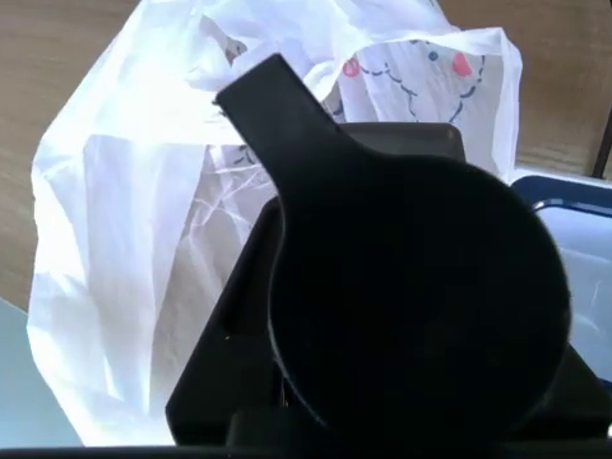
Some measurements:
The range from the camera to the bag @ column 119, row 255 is 30.1cm.
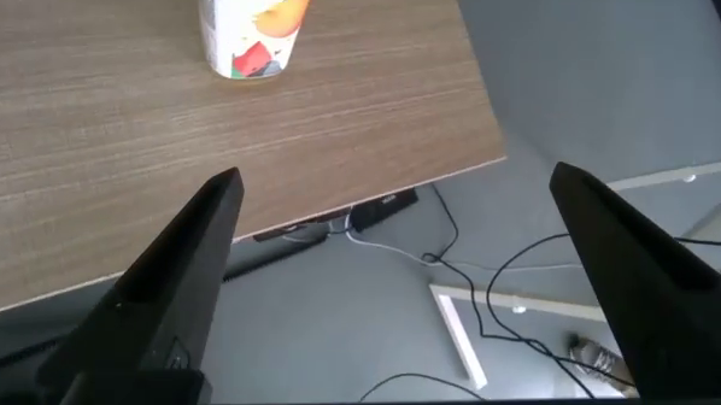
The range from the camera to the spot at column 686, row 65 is 182.3cm.
